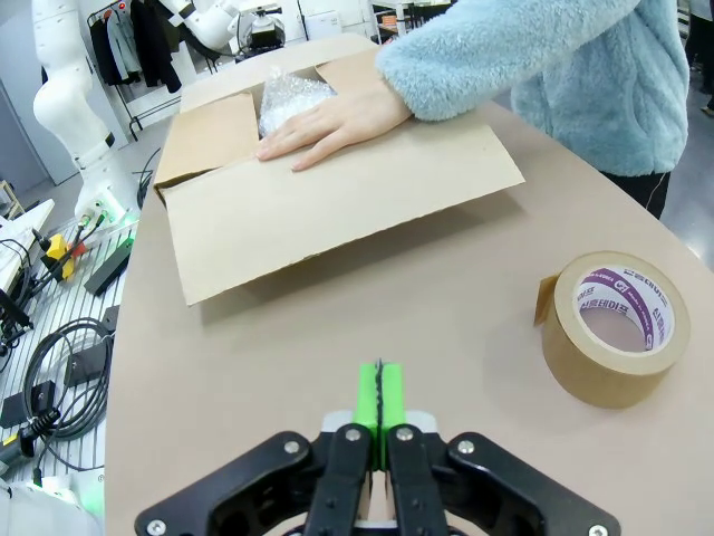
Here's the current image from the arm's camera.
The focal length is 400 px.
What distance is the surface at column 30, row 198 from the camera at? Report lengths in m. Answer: Approximately 3.466 metres
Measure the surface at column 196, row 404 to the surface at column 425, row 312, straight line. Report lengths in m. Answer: Approximately 0.208 metres
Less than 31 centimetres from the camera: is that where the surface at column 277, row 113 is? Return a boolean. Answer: False
